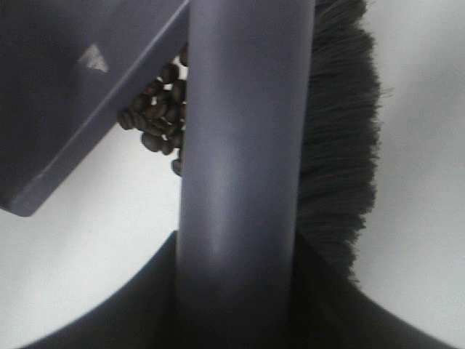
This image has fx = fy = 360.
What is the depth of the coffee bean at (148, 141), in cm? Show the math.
Actual size ≈ 1.0 cm
Opposite edges: (141, 138), (161, 146)
Apparent size = √((161 − 141)² + (146 − 138)²) = 22 px
Distance = focal length × actual size / apparent size = 360 × 1.0 / 22 = 16.4 cm
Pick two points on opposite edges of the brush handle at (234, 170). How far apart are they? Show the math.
Actual size ≈ 2.8 cm
Opposite edges: (183, 167), (298, 174)
Apparent size = √((298 − 183)² + (174 − 167)²) = 115 px
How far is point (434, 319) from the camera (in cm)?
15.7
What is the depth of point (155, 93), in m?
0.163
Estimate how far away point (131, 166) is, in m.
0.177
